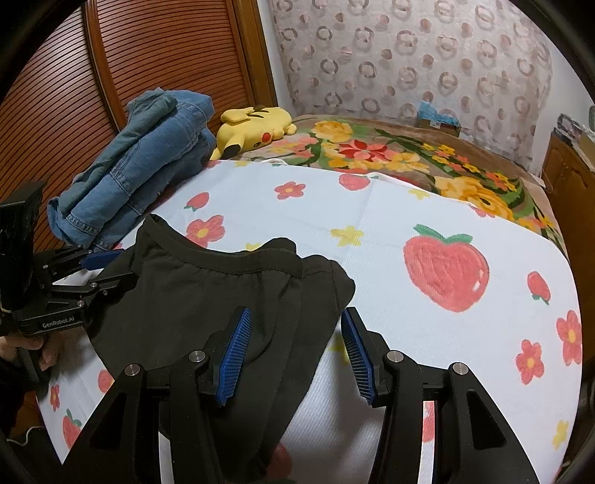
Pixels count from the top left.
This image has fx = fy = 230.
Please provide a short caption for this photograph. Folding clothes on a patterned bed
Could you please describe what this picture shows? The picture shows a dark garment lying on a white sheet printed with strawberries and flowers, with folded denim, a yellow plush toy and a floral blanket behind it, while black gripper jaws with blue pads extend into the foreground and a second gripper is held at the left.
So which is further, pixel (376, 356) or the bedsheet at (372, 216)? the bedsheet at (372, 216)
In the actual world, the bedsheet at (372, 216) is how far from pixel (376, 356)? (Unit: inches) 6.4 inches
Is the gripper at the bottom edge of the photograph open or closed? It is open.
